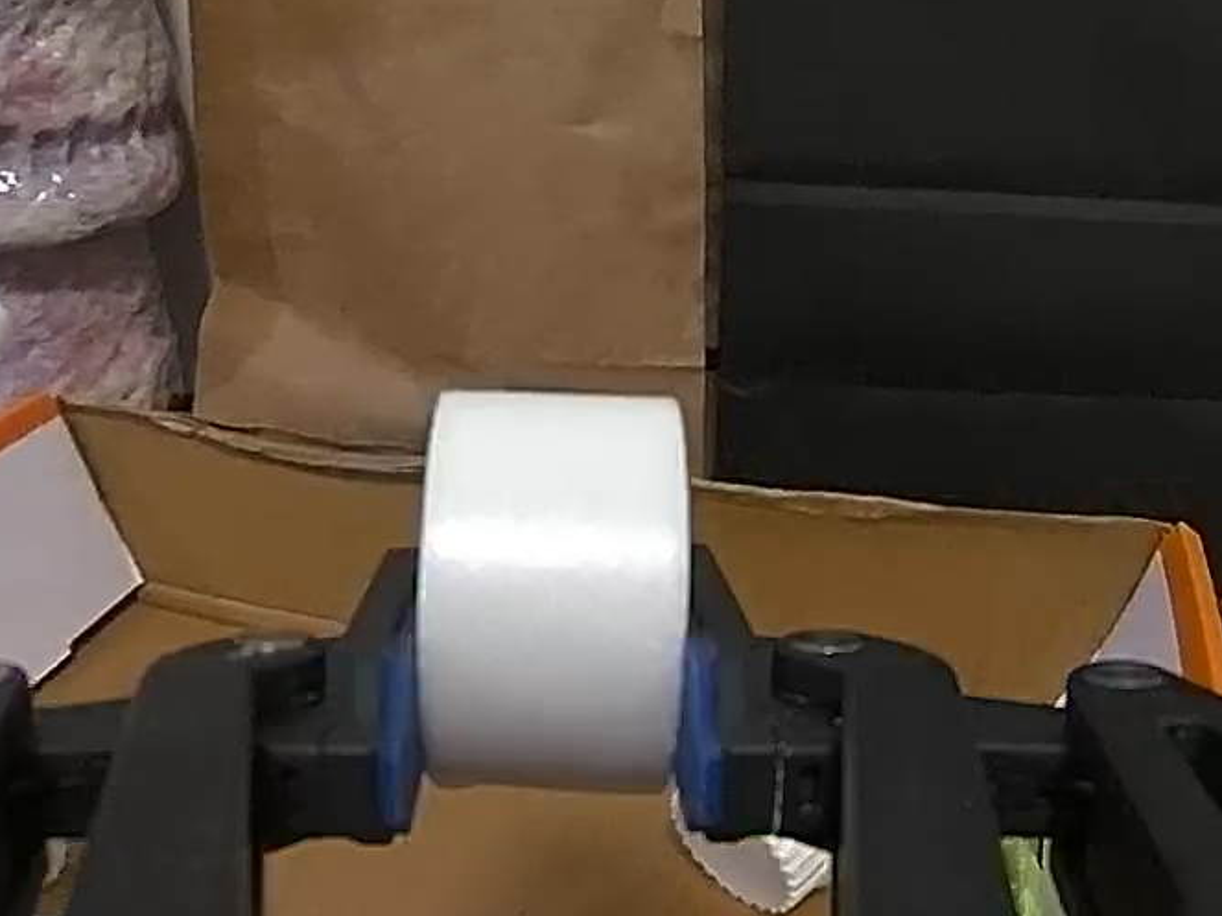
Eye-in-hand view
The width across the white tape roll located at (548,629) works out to 2.3 centimetres.
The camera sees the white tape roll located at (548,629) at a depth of 11.5 centimetres.
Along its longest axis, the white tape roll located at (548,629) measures 3.7 centimetres.
